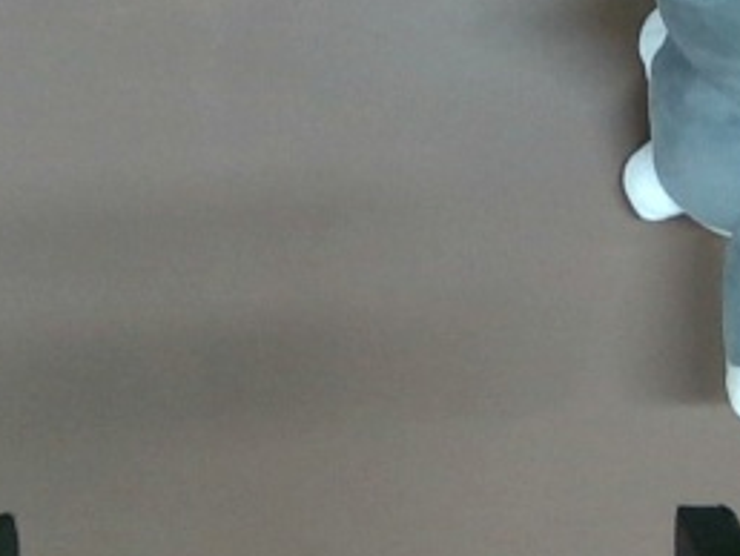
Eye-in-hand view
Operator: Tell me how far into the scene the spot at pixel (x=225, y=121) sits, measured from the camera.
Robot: approx. 58.2 centimetres
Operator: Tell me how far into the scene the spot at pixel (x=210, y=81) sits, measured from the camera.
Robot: approx. 57.8 centimetres
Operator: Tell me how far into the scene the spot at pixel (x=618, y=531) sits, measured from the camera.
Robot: approx. 61.6 centimetres
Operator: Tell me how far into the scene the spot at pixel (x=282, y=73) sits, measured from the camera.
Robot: approx. 57.5 centimetres
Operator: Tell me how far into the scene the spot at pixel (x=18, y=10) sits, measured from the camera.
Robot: approx. 57.7 centimetres
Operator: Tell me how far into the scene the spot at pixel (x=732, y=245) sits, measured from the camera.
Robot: approx. 50.8 centimetres
